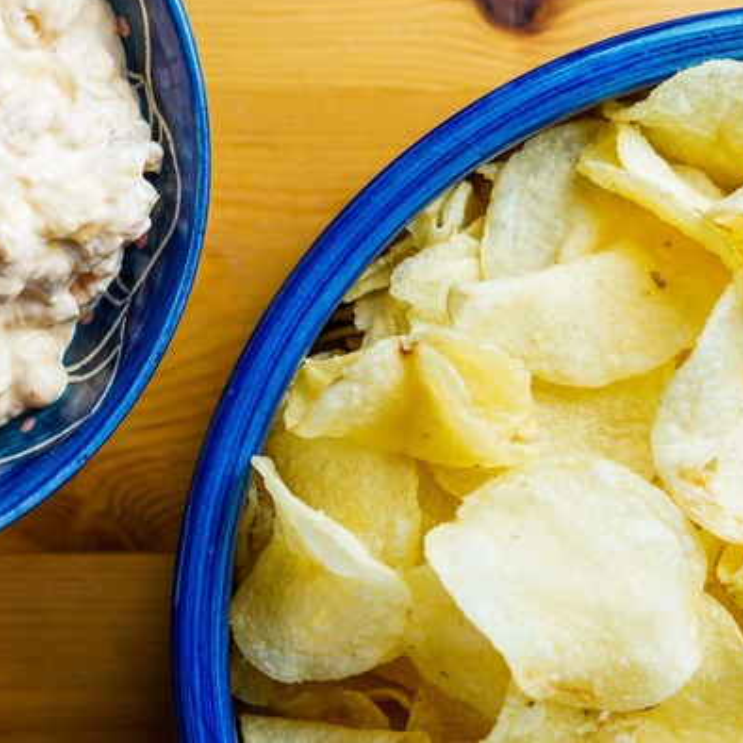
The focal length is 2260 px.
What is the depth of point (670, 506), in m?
0.43
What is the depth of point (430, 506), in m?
0.46
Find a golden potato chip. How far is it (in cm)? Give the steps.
Position in the image: (568, 585)
Edge pixels: (462, 502), (694, 664)
Size in the image = sqrt((694 - 462)^2 + (664 - 502)^2) = 283 px
Real size: about 5.3 cm
Distance = focal length * real size / size in the image = 2260 * 5.3 / 283 = 42.3 cm
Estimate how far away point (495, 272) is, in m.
0.45
